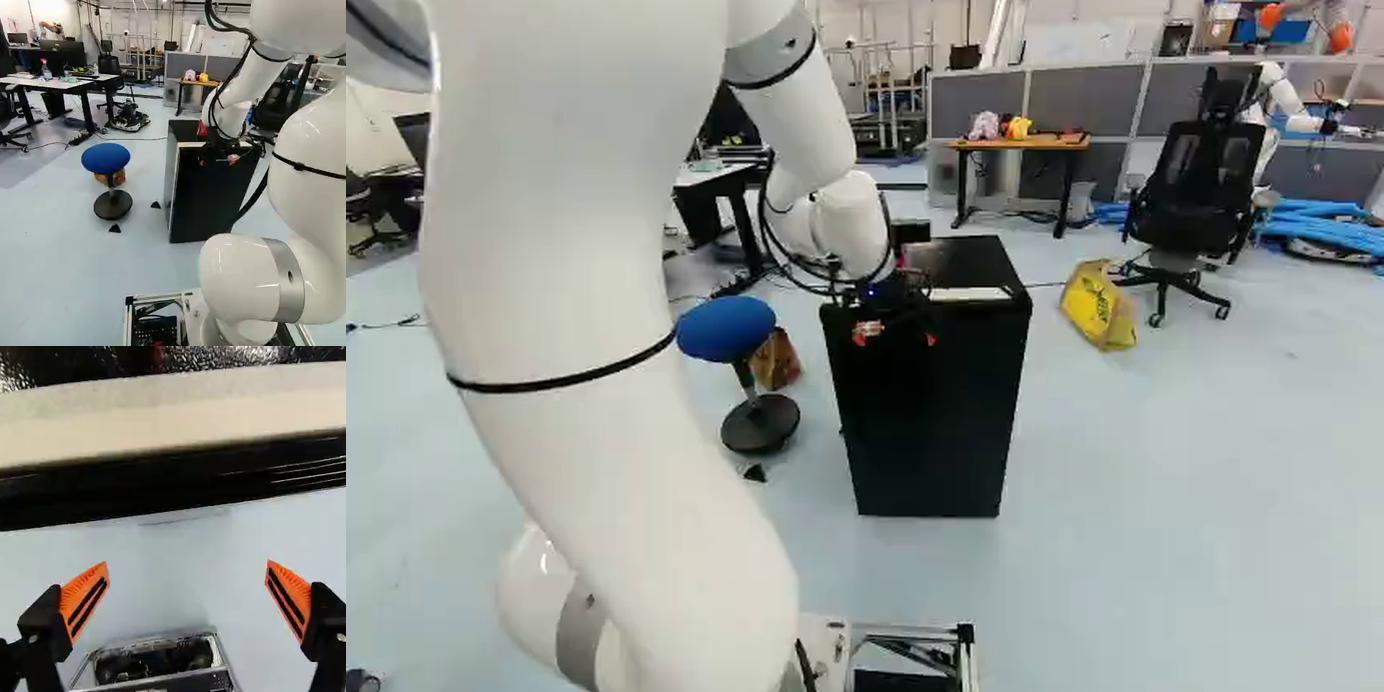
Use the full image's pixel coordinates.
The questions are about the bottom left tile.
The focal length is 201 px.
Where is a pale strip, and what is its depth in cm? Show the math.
Position in the image: (186, 411)
Opposite edges: (175, 374), (183, 449)
Apparent size = sqrt((183 - 175)^2 + (449 - 374)^2) = 75 px
Real size ≈ 5.4 cm
Depth = focal length * real size / apparent size = 201 * 5.4 / 75 = 14.5 cm
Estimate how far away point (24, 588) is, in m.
0.87
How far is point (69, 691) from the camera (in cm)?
58.1
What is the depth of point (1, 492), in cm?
14.1
